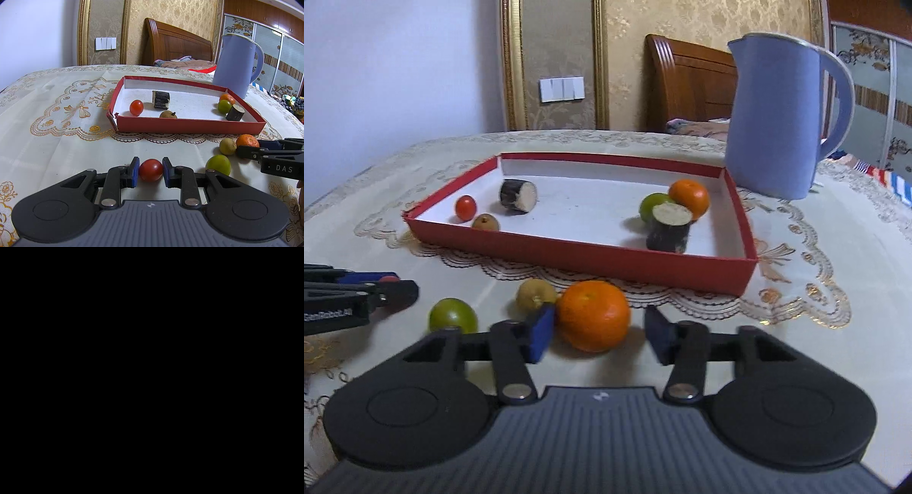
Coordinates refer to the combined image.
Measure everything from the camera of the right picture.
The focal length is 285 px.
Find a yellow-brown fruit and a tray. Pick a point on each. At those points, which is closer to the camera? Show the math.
Yellow-brown fruit: at (536, 295), depth ≈ 17.3 cm
Tray: at (577, 255), depth ≈ 20.6 cm
Comparison: 17.3 < 20.6
Closer: yellow-brown fruit
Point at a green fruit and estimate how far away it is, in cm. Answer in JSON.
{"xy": [453, 316], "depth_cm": 14.8}
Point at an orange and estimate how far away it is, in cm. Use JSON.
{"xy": [594, 316], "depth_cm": 13.4}
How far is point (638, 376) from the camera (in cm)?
14.5
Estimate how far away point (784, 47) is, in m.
0.245
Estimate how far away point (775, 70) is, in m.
0.270
